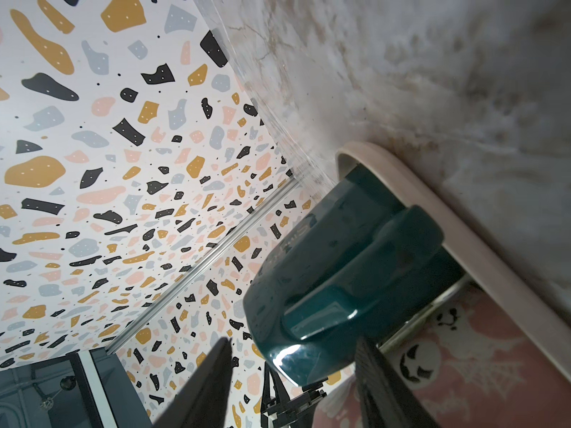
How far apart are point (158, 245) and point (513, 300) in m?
0.750

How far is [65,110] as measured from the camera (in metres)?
0.338

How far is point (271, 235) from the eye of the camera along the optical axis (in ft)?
2.925

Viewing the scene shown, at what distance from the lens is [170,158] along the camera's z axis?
0.502 meters

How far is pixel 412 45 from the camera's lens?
0.213ft

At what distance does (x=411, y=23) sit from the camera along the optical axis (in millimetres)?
61

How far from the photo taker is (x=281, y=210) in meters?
0.898

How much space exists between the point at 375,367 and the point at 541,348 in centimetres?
6.0

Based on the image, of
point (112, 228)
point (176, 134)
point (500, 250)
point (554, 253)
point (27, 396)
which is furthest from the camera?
point (27, 396)

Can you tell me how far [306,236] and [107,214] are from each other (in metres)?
0.534

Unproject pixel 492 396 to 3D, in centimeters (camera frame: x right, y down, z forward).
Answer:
(8.0, 6.6, 9.1)

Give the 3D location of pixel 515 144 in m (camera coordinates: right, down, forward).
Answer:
(0.057, -0.016, 0.058)

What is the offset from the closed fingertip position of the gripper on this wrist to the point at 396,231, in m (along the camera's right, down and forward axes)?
(0.036, -0.044, -0.013)

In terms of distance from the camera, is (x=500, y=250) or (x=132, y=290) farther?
(x=132, y=290)

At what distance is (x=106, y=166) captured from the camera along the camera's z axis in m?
0.432

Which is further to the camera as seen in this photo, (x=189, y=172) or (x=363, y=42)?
(x=189, y=172)

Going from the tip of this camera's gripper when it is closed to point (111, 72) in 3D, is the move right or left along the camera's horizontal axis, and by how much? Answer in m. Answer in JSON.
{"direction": "left", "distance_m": 0.239}

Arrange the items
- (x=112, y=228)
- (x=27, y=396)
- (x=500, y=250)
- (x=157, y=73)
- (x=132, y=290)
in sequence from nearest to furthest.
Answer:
(x=500, y=250), (x=157, y=73), (x=112, y=228), (x=132, y=290), (x=27, y=396)

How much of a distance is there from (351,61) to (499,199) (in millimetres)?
70

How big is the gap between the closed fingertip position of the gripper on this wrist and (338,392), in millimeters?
72

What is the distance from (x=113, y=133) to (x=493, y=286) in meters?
0.495

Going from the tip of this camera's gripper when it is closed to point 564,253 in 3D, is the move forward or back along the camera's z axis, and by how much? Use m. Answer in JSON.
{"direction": "back", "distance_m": 0.028}

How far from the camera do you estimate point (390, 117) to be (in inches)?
3.79

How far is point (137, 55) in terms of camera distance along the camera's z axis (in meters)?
0.338

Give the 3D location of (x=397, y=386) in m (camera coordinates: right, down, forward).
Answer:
(0.032, 0.046, 0.067)

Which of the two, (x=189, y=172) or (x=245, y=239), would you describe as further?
(x=245, y=239)

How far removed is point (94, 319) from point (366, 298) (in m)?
0.962
